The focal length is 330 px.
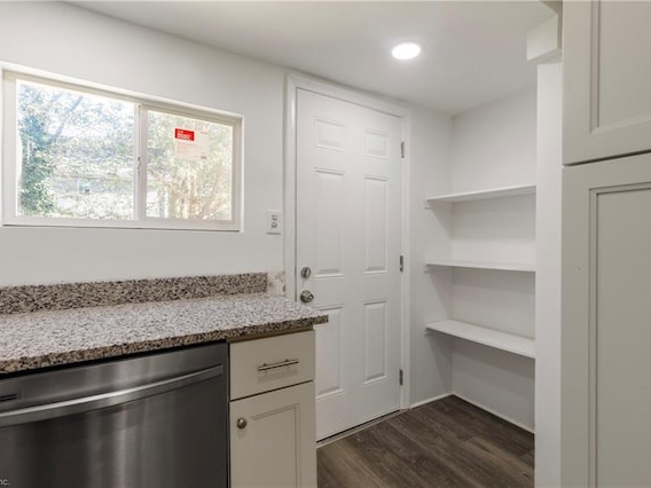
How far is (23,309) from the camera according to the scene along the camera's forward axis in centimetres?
129

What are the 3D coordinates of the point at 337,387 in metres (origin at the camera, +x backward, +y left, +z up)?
(-2.07, -0.08, -0.91)

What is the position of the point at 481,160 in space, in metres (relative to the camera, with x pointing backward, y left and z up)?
(-2.38, -1.15, 0.61)

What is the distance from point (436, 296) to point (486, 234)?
0.58m

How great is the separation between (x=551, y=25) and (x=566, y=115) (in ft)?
3.14

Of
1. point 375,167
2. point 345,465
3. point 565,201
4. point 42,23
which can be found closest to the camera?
point 565,201

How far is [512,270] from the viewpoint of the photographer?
2046mm

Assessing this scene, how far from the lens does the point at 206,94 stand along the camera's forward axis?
167 cm

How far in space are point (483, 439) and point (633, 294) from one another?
176 centimetres

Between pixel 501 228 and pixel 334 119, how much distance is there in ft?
4.46

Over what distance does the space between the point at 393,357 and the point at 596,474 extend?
161 centimetres

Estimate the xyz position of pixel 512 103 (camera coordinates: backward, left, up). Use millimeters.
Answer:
(-2182, -1269, 948)

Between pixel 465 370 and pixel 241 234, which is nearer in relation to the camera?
pixel 241 234

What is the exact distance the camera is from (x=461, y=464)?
1.77 metres

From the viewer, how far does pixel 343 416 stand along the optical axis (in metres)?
2.09

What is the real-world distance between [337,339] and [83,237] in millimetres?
1425

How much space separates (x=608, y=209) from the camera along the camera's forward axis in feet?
2.28

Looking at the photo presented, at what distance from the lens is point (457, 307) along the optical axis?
2.54 meters

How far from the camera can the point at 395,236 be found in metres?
2.31

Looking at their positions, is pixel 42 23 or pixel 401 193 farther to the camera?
pixel 401 193

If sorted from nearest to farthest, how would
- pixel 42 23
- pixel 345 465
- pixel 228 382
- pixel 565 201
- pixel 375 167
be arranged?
pixel 565 201, pixel 228 382, pixel 42 23, pixel 345 465, pixel 375 167

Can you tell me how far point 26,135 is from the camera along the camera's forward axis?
1383 millimetres

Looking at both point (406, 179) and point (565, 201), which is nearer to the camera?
point (565, 201)
